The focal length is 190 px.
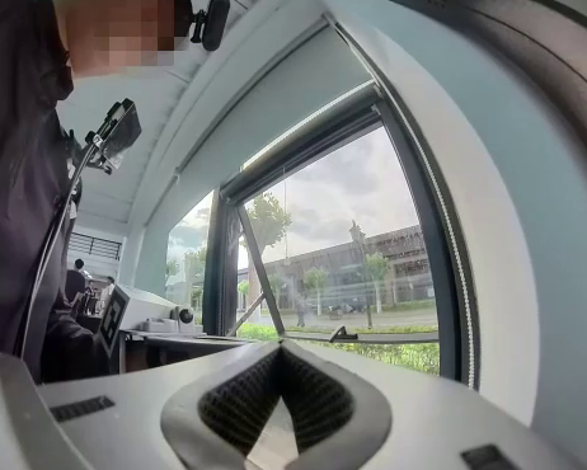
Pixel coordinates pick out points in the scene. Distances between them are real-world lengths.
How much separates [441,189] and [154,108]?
7.036 feet

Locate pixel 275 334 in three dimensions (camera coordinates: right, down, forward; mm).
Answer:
(-98, 548, 969)

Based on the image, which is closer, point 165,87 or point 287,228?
point 287,228

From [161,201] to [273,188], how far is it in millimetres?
1929

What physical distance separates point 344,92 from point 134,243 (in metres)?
3.77

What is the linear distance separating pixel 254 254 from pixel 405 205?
69.4 centimetres

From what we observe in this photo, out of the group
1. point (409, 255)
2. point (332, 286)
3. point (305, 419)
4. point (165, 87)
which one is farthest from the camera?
point (165, 87)

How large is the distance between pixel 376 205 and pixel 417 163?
0.766ft

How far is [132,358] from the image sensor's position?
0.11m

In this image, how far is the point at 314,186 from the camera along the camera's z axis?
776 millimetres

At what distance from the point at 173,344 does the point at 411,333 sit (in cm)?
76.5

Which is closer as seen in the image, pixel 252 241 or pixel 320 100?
pixel 320 100

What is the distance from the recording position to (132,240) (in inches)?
113.39

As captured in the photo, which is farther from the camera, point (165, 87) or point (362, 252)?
point (165, 87)

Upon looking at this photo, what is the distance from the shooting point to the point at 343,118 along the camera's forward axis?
0.58 metres

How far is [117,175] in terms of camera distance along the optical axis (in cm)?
203.0

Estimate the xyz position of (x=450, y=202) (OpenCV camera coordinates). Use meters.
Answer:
(0.306, -0.067, 0.320)

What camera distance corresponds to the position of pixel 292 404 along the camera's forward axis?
0.08 m

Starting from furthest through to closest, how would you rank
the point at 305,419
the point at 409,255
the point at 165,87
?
the point at 165,87 > the point at 409,255 > the point at 305,419

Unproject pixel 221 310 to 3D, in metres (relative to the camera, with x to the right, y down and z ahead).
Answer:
(-0.322, 0.339, 0.788)

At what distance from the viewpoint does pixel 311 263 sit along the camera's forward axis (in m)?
0.83

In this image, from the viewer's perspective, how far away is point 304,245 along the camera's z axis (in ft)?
2.56

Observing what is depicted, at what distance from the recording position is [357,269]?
71.1 centimetres
